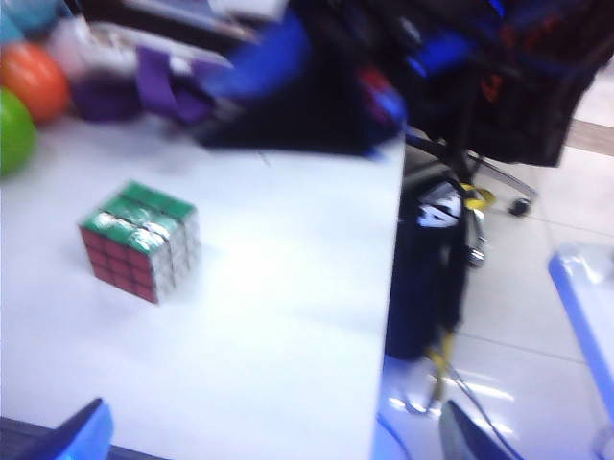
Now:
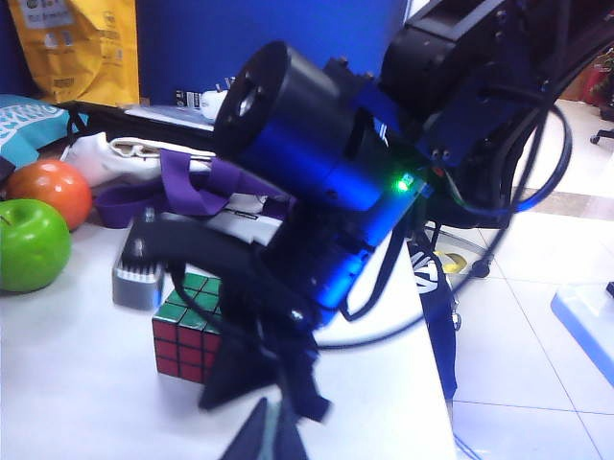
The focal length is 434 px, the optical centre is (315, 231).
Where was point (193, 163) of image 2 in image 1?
[175, 62]
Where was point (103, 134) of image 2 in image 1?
[82, 19]
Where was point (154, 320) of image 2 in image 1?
[83, 228]
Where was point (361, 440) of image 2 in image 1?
[279, 374]
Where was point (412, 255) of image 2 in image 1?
[437, 186]
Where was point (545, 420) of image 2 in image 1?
[549, 367]
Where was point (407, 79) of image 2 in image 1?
moved
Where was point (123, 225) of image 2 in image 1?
[102, 122]
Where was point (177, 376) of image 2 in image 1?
[113, 284]
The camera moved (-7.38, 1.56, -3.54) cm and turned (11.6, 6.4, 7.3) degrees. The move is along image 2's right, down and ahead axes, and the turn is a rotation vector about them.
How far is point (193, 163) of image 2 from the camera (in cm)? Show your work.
Match in image 1: (175, 62)
Lens distortion: small
Corrected for the turn = (175, 62) rotated by (-11.6, -6.4, -7.3) degrees = (113, 173)
Shift in x = 113 - 193 = -80 px
Pixels from centre = 113 - 315 = -202 px
Depth = (focal length * move right - pixels from centre * move ahead) / shift = (434 * (-7.38) - (-202) * (-3.54)) / (-80) = (-3202.92 - 715.08) / (-80) = -3918 / (-80) = 49.0 cm
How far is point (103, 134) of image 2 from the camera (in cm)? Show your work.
Match in image 1: (82, 19)
Lens distortion: small
Corrected for the turn = (82, 19) rotated by (-11.6, -6.4, -7.3) degrees = (14, 142)
Shift in x = 14 - 103 = -89 px
Pixels from centre = 14 - 315 = -301 px
Depth = (focal length * move right - pixels from centre * move ahead) / shift = (434 * (-7.38) - (-301) * (-3.54)) / (-89) = (-3202.92 - 1065.54) / (-89) = -4268.46 / (-89) = 48.0 cm
